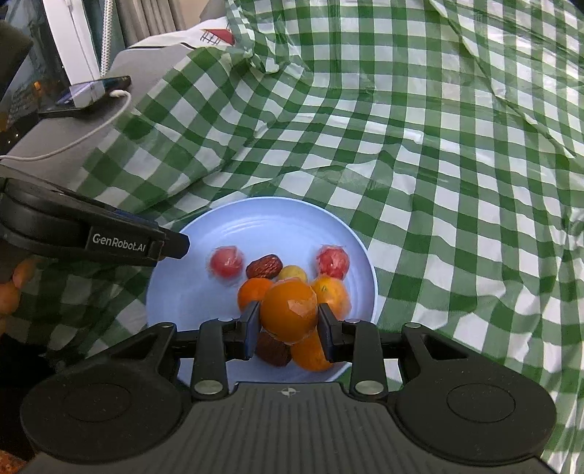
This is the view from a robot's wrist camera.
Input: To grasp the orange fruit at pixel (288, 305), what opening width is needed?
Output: ~0.032 meters
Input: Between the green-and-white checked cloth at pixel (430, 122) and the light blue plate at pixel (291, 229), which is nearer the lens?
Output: the light blue plate
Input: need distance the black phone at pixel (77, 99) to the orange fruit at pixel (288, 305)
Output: ~0.341 meters
